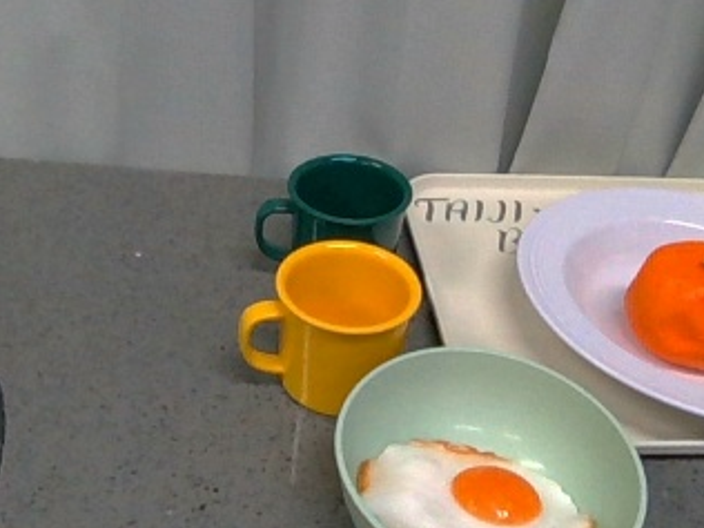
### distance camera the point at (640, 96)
About 26.1 inches.

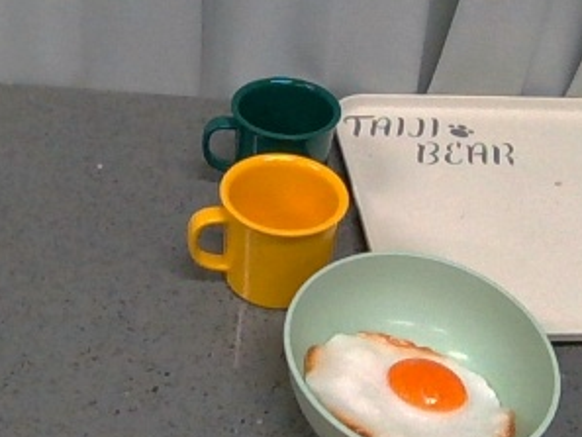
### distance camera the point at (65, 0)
About 24.3 inches.

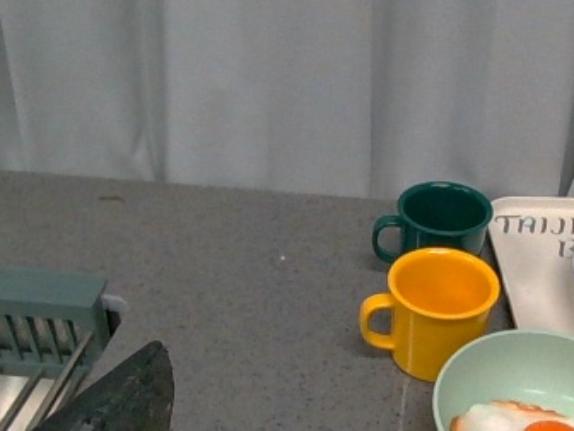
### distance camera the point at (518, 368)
About 16.8 inches.

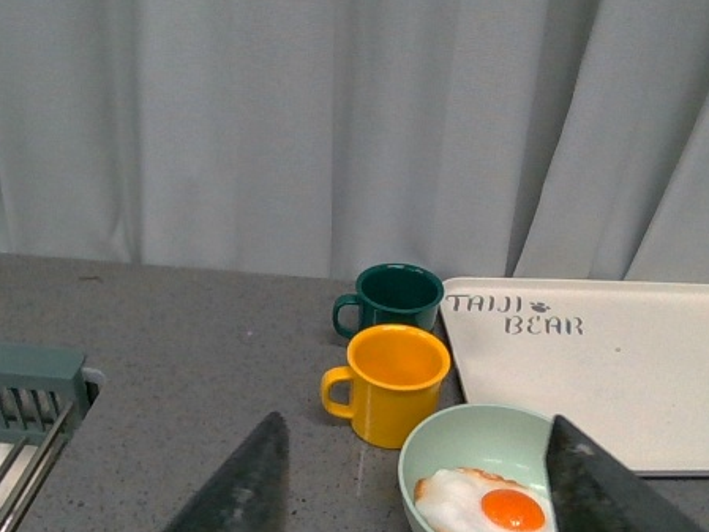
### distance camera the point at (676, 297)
About 27.0 inches.

